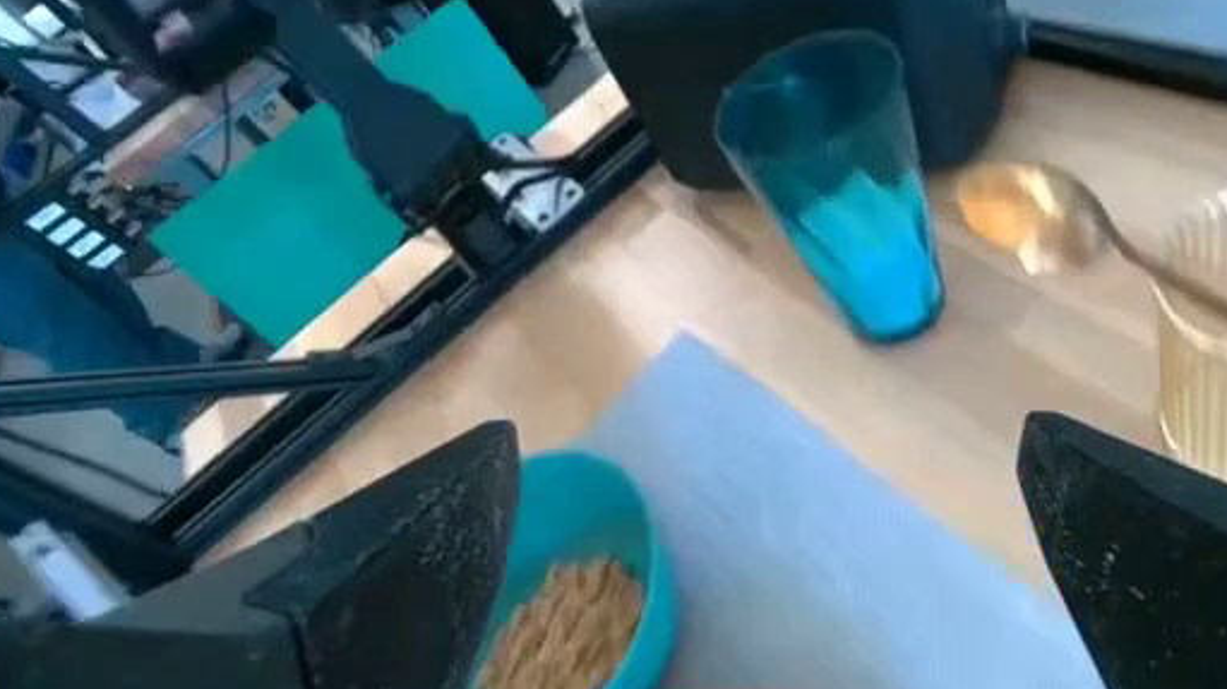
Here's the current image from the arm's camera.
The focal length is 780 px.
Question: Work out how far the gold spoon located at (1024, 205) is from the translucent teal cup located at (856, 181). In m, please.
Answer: 0.103

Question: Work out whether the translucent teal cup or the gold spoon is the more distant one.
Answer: translucent teal cup

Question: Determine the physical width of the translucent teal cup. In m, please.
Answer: 0.077

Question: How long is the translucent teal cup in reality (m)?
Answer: 0.158

